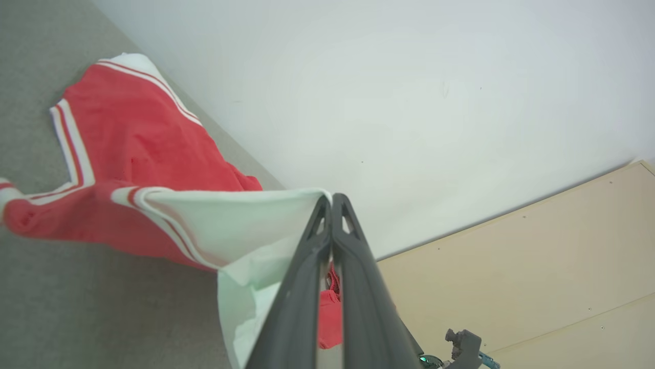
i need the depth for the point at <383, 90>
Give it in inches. 25.6in
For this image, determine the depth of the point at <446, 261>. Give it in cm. 108.6cm
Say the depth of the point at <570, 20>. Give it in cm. 58.3cm
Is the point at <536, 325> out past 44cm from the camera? yes
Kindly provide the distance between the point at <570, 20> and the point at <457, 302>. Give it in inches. 39.0in
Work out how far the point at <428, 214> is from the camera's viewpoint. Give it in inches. 45.5in
